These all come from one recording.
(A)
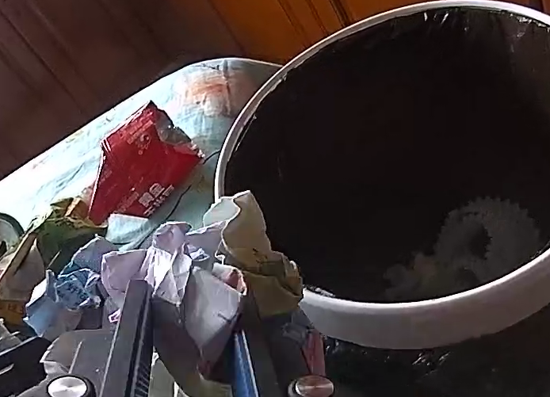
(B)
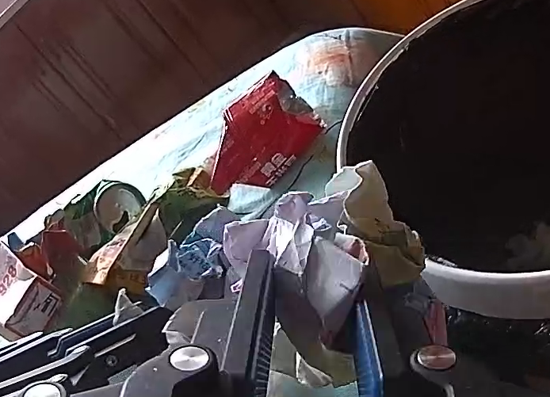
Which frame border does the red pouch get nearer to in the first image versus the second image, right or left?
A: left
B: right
A
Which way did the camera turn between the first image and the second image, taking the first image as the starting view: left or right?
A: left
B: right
A
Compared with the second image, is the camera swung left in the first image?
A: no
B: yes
A
